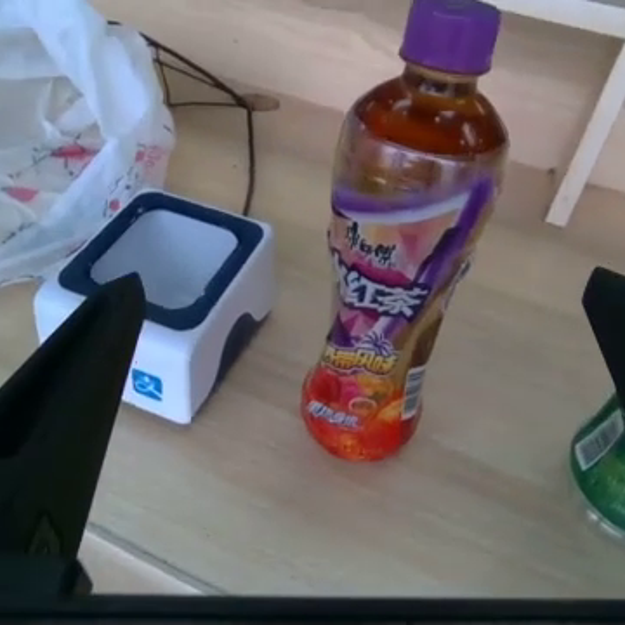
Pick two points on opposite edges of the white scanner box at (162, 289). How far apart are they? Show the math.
Physical size: about 10.5 cm
Endpoints: (92, 240), (242, 344)
Size in the image = sqrt((242 - 92)^2 + (344 - 240)^2) = 183 px
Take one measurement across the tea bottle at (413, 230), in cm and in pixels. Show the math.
Physical size: about 5.5 cm
Endpoints: (330, 211), (474, 245)
Size in the image = sqrt((474 - 330)^2 + (245 - 211)^2) = 148 px
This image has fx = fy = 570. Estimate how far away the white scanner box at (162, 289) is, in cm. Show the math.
Distance = focal length * physical size / size in the image = 570 * 10.5 / 183 = 32.7 cm
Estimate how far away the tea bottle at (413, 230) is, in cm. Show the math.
Distance = focal length * physical size / size in the image = 570 * 5.5 / 148 = 21.2 cm
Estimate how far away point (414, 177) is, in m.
0.193
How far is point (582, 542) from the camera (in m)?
0.288
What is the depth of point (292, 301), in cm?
40.1
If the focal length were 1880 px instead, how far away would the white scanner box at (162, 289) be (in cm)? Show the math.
Distance = focal length * physical size / size in the image = 1880 * 10.5 / 183 = 107.9 cm
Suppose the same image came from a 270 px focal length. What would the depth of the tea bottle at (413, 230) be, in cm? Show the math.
Distance = focal length * physical size / size in the image = 270 * 5.5 / 148 = 10.0 cm
